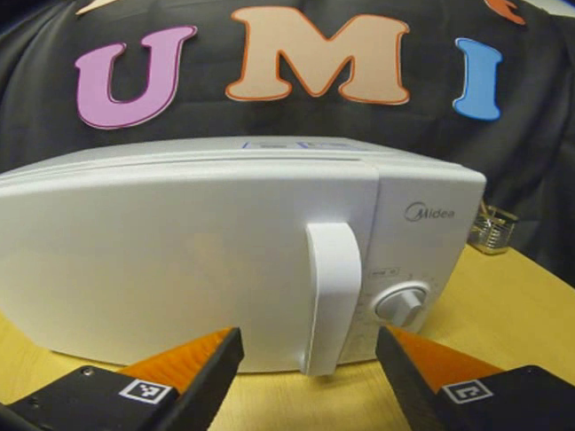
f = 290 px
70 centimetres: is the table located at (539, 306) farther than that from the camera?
No.
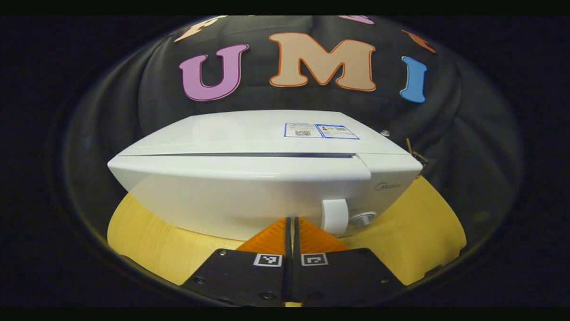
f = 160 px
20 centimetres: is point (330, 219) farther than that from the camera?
No.
